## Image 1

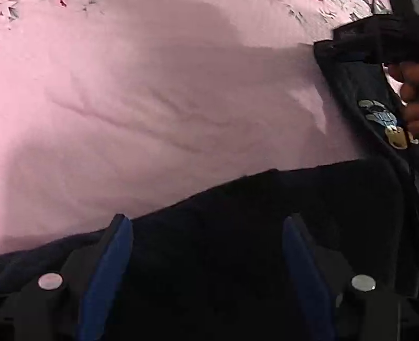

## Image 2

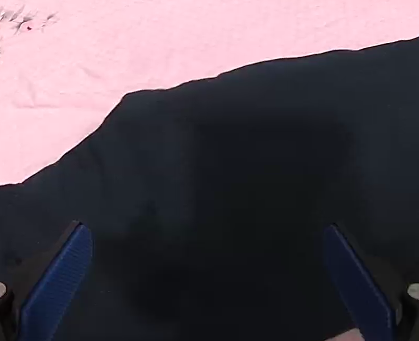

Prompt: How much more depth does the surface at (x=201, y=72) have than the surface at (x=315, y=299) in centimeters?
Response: Just about 9.1 centimetres.

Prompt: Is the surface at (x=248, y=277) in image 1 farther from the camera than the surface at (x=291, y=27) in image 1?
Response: no

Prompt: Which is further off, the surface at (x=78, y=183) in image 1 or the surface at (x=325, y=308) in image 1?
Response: The surface at (x=78, y=183) in image 1 is the more distant one.

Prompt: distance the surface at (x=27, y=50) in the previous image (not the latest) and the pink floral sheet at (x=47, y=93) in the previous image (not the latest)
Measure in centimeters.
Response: 4.9 centimetres

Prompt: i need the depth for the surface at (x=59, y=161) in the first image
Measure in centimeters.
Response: The camera is 19.5 centimetres from the surface at (x=59, y=161) in the first image.

